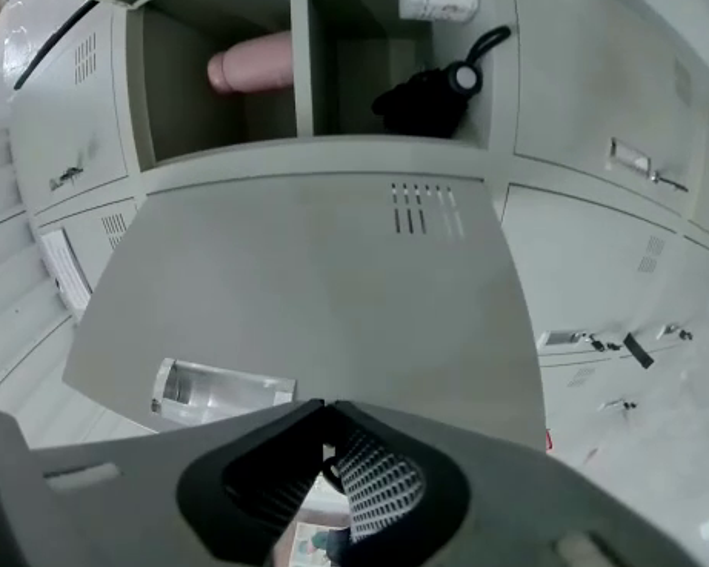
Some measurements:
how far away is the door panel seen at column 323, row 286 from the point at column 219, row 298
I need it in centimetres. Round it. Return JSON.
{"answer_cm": 8}

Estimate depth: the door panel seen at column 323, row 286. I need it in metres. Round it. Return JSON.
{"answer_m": 0.16}

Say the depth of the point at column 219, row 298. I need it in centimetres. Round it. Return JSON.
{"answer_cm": 15}

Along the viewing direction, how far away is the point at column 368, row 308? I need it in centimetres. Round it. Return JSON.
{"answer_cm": 15}

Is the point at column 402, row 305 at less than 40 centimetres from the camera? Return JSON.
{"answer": true}

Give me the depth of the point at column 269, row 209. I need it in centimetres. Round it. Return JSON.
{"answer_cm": 19}

